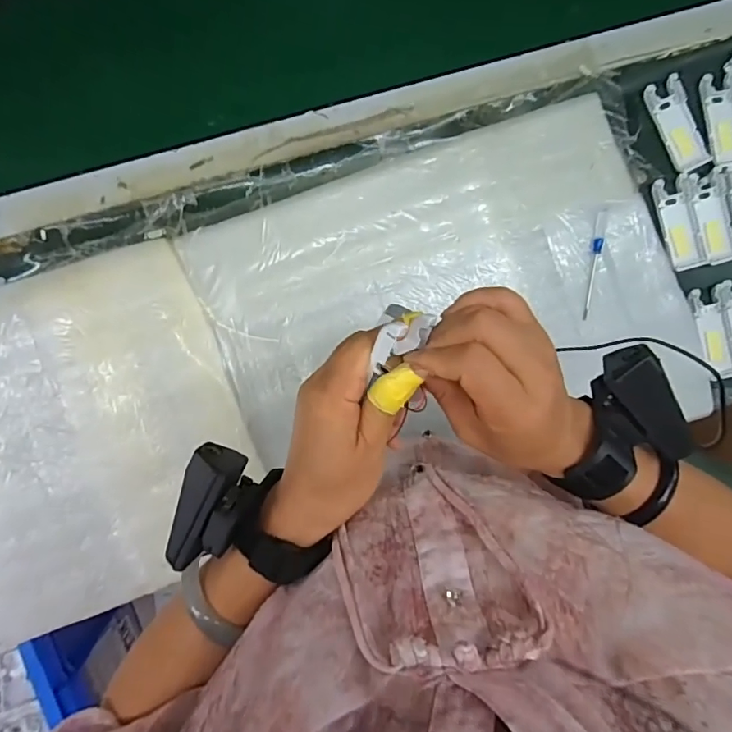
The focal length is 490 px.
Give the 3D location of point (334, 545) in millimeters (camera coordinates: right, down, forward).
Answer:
(-19, 104, 291)

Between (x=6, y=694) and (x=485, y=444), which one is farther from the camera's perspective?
(x=6, y=694)

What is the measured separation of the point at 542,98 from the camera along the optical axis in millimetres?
526

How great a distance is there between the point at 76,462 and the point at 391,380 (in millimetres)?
414

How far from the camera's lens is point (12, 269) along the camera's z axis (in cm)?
49.9

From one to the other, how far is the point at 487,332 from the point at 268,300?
1.054ft

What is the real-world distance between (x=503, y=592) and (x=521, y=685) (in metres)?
0.05

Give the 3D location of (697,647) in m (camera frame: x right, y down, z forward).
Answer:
(0.139, 0.117, 0.212)

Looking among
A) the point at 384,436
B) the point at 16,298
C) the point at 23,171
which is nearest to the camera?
the point at 384,436

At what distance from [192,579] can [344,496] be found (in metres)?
0.12

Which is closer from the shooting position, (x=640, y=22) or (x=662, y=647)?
(x=662, y=647)

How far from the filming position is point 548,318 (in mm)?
541

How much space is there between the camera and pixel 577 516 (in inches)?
11.13

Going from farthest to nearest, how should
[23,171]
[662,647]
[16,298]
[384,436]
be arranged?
[23,171]
[16,298]
[384,436]
[662,647]

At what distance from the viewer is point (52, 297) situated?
1.639 feet

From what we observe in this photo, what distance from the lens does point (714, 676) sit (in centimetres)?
20.4

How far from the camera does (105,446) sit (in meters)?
0.51

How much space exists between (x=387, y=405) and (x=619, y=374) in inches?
5.47

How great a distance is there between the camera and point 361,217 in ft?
1.71

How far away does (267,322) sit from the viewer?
1.726 feet

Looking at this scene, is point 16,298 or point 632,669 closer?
point 632,669

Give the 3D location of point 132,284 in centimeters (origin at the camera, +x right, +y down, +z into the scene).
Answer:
(-24.2, -8.5, 50.0)

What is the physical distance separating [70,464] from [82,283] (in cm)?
18.9
